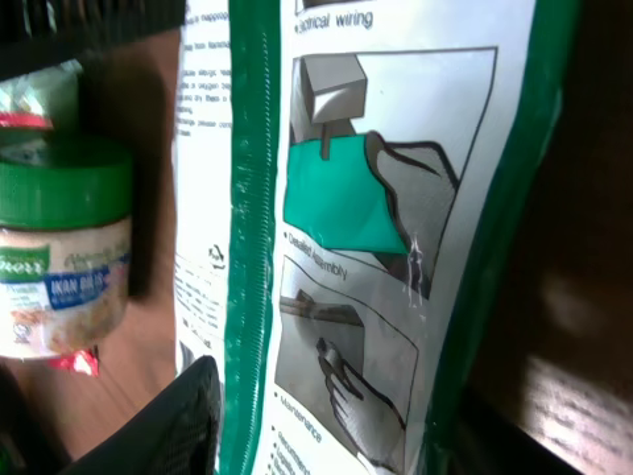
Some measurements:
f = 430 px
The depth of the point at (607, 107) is 8.2 centimeters.
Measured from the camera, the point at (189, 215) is 15.1 centimeters away.
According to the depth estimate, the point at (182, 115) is 14.6 centimeters from the camera.
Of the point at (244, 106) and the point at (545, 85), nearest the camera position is the point at (545, 85).
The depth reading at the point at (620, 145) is 8.2 centimeters.
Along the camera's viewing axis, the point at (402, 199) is 8.7 centimeters out.
